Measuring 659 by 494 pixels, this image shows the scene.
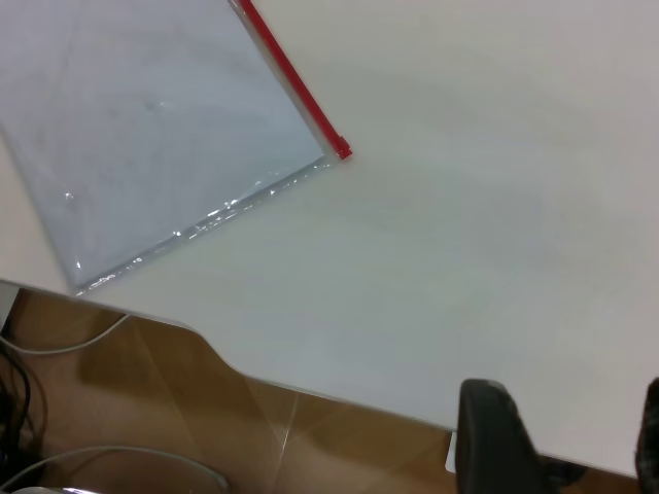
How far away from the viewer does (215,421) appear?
131.1cm

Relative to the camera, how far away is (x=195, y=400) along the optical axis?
4.358 ft

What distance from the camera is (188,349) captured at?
1364 millimetres

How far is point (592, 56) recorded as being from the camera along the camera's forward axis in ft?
1.71

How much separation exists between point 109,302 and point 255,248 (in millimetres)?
118

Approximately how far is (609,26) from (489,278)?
0.25 metres

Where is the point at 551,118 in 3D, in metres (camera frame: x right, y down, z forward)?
(0.182, -0.107, 0.505)

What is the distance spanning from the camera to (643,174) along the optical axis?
48.5cm

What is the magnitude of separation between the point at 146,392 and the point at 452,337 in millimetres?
1033

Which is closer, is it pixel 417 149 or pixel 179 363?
pixel 417 149

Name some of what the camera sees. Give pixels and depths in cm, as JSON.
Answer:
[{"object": "red zipper", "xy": [295, 83], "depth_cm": 52.8}, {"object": "bag", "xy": [154, 135], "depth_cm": 51.8}, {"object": "wooden floor", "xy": [154, 413], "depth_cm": 132.9}]

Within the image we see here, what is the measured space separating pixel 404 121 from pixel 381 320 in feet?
0.55

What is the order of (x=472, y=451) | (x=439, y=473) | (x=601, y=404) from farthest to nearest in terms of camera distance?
(x=439, y=473)
(x=601, y=404)
(x=472, y=451)

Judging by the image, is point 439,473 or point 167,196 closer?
point 167,196

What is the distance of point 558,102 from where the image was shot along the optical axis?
0.51 meters

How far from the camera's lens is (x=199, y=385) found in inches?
52.66

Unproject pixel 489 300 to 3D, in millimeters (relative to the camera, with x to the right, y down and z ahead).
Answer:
(122, 35, 462)

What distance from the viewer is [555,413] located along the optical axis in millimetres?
434
